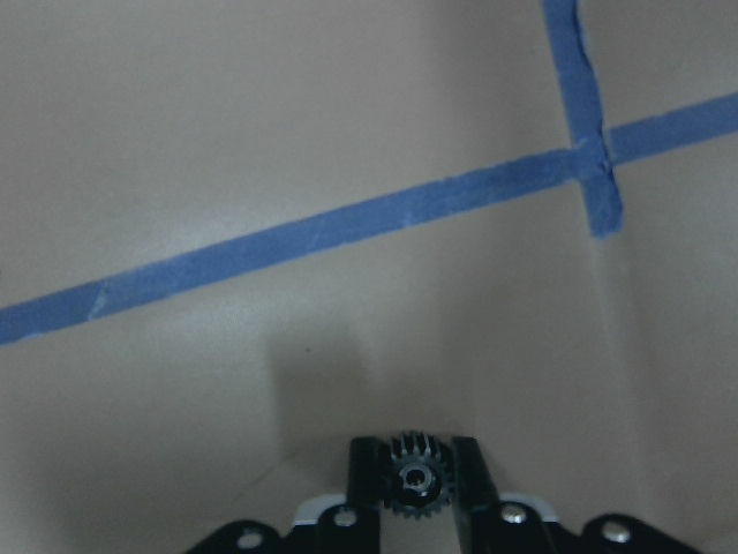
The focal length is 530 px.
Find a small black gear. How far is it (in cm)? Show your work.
Location: (419, 476)
Edge pixels: (388, 472), (453, 478)
Apparent size = √((453 - 388)² + (478 - 472)²) = 65 px
Real size ≈ 1.7 cm
Depth = focal length × real size / apparent size = 530 × 1.7 / 65 = 13.9 cm
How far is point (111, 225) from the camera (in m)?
0.144
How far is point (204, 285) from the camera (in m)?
0.147
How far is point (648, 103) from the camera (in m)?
0.141
